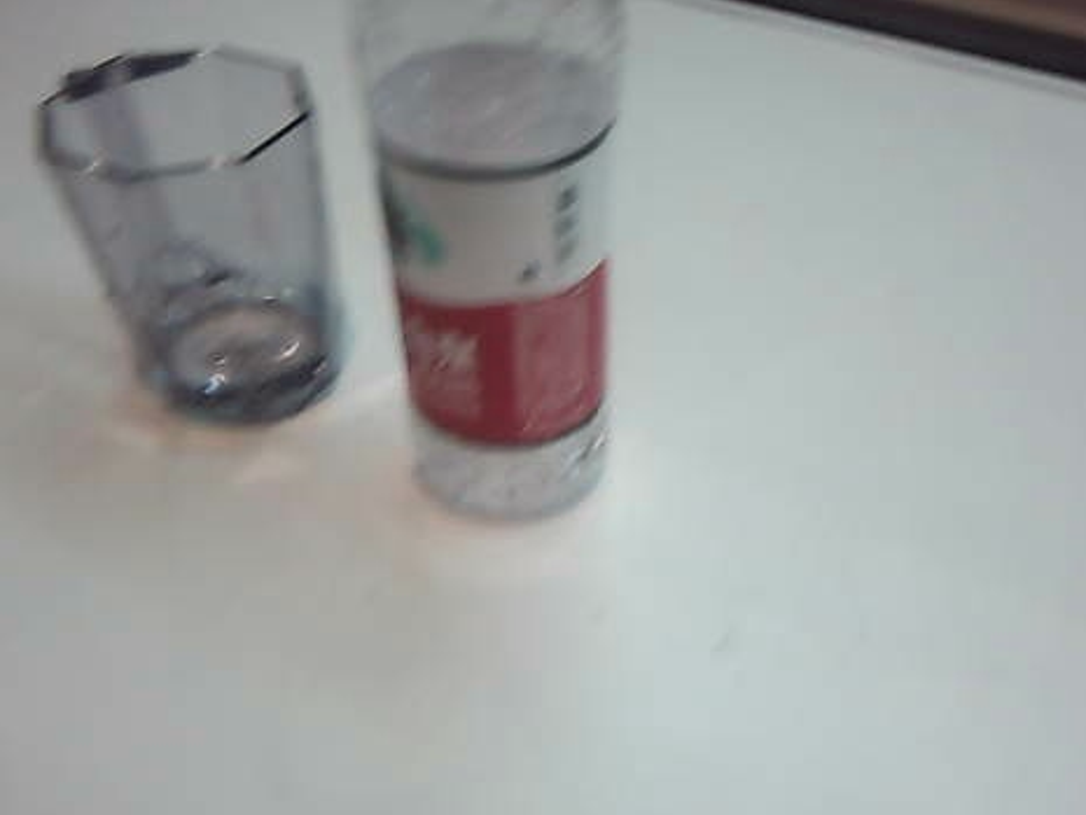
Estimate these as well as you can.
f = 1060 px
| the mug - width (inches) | 2.8 |
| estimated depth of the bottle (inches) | 10.1 |
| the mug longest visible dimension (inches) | 4.6 |
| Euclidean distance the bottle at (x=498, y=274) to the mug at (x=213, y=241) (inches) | 3.9 |
